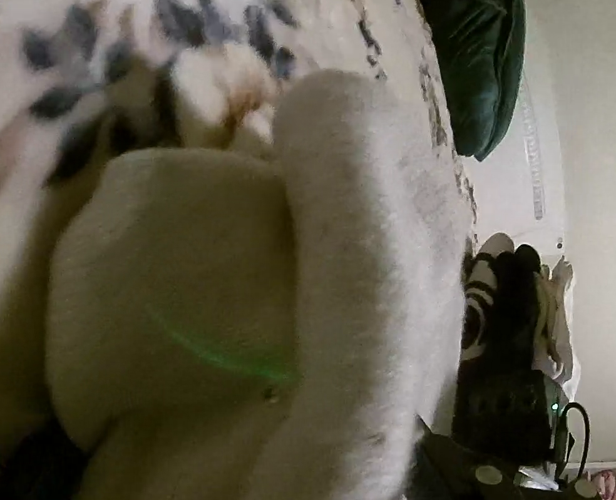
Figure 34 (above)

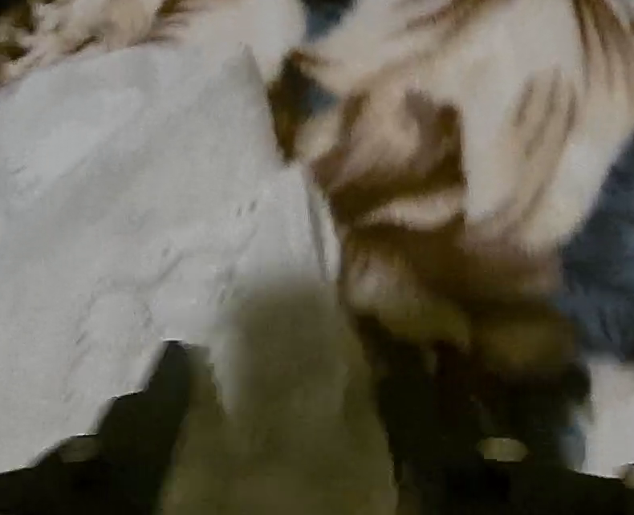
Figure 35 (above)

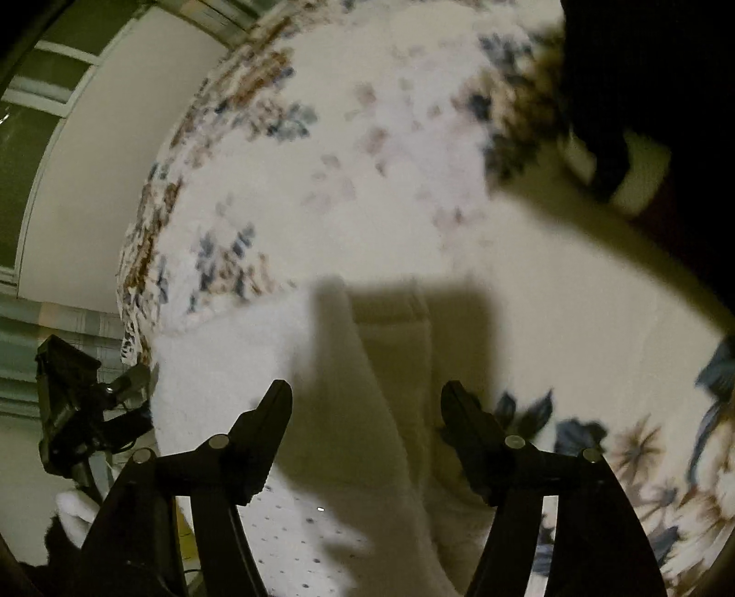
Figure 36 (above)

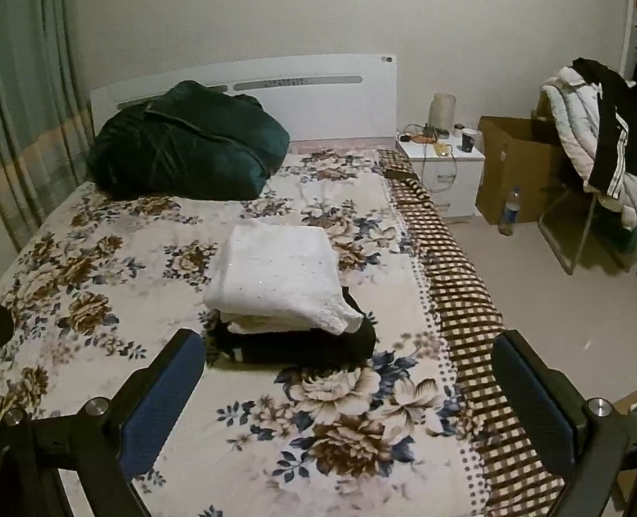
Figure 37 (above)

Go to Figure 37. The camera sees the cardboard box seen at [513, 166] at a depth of 1636 millimetres.
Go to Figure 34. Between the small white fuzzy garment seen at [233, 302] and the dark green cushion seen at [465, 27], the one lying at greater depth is the dark green cushion.
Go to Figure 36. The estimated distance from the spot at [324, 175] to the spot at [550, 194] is 176 millimetres.
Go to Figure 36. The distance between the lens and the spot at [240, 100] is 373 millimetres.
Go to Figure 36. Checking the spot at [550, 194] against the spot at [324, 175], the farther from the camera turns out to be the spot at [324, 175].
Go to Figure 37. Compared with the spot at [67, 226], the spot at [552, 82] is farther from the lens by 186 millimetres.
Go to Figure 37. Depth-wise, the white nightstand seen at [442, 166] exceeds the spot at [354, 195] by 369 millimetres.
